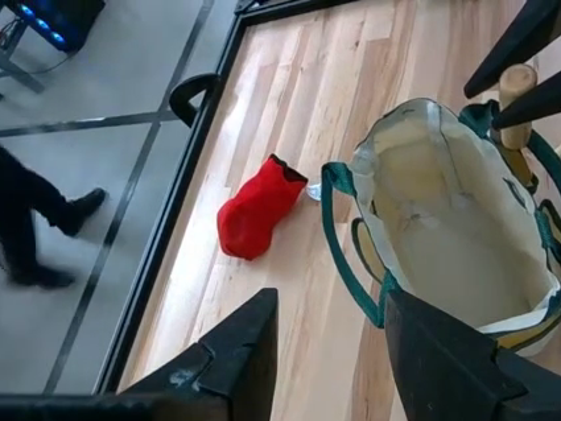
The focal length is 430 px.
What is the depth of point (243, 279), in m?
0.547
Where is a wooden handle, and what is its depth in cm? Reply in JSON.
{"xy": [519, 78], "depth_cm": 20.0}
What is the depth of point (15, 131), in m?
2.934
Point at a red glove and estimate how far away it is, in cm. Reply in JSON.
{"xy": [255, 210], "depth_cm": 51.4}
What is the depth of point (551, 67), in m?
0.472
